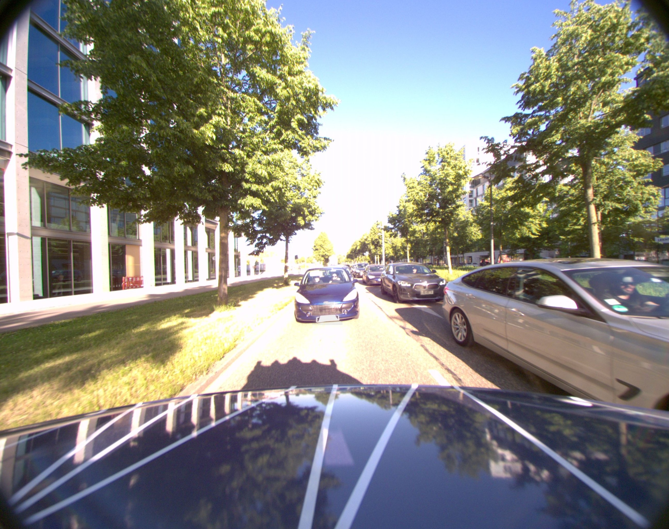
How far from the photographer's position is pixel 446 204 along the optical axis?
1757 centimetres

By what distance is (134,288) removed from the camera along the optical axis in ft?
61.5

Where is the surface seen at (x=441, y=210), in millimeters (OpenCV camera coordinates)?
(7534, -4013, 16700)

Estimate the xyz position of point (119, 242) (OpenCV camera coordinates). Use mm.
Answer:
(-16322, -1856, 17688)

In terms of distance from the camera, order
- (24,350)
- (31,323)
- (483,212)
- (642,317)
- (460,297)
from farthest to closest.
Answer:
(483,212) → (31,323) → (24,350) → (460,297) → (642,317)

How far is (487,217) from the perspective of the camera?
95.6 ft

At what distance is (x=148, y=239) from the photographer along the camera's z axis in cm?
1820

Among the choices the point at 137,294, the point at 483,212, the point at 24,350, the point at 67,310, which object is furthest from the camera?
the point at 483,212

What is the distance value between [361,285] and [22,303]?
1768 cm

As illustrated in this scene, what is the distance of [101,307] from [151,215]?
5547 millimetres

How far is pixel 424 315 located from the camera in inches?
283

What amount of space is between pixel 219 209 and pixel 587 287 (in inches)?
329

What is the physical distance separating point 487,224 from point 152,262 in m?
34.3

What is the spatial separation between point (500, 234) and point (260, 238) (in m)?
29.2

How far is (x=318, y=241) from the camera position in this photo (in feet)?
184

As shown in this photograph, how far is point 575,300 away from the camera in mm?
2300

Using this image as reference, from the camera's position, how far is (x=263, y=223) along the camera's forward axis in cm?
1723

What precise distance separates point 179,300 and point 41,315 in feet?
14.9

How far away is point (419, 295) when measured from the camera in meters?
7.95

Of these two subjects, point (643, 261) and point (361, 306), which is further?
point (643, 261)

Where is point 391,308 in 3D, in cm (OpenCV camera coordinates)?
(197, 147, 832)

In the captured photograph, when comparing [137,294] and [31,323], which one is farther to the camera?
[137,294]

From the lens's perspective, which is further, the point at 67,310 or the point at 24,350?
the point at 67,310
